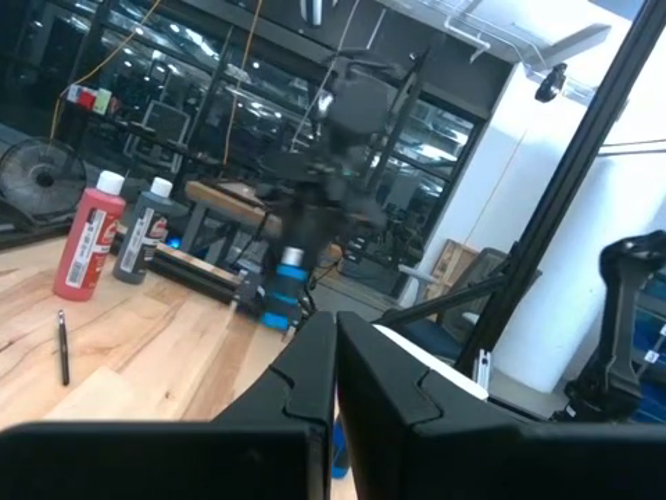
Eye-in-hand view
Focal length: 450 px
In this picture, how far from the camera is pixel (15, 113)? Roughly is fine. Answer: 390 centimetres
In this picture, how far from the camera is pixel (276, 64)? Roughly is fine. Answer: 414 centimetres
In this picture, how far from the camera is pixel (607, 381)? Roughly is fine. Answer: 81 centimetres
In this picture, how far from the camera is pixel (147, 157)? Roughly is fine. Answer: 387 centimetres
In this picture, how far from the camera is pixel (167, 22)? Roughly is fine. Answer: 402 centimetres
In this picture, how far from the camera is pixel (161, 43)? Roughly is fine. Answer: 403 centimetres
